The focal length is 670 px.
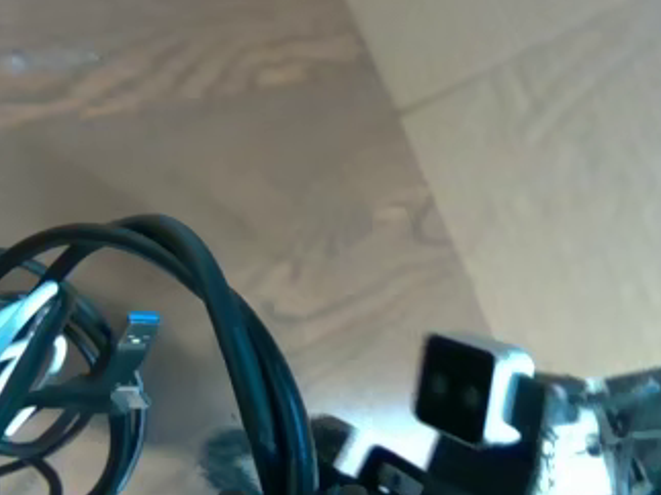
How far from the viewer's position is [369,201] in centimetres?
74.3

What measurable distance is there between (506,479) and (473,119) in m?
0.61

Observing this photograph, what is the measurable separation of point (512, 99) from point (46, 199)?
57.0 cm

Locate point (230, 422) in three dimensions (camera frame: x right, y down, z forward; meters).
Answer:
(-0.074, 0.128, 0.479)

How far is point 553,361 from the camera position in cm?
88.3

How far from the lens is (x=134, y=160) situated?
0.48m

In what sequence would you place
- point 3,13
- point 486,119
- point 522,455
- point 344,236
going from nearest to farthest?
point 522,455
point 3,13
point 344,236
point 486,119

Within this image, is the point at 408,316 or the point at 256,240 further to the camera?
the point at 408,316

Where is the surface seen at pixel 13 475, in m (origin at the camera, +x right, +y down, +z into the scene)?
(-0.171, 0.123, 0.339)

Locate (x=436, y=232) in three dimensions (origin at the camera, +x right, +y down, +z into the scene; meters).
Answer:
(0.133, -0.018, 0.858)

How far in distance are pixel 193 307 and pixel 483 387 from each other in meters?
0.27

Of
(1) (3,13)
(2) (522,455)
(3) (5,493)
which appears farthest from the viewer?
(1) (3,13)

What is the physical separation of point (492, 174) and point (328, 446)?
590 mm

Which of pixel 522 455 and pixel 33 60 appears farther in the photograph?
pixel 33 60

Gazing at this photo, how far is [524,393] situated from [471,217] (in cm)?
60.0

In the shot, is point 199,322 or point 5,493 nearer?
point 5,493

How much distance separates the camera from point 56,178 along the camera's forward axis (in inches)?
16.56

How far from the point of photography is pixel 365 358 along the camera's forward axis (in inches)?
25.21

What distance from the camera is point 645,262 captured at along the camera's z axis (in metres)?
0.80

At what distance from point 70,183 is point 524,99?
21.73 inches

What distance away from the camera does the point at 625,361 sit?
849 mm

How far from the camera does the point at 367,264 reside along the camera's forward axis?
2.286ft

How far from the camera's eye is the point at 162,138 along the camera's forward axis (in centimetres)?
51.2
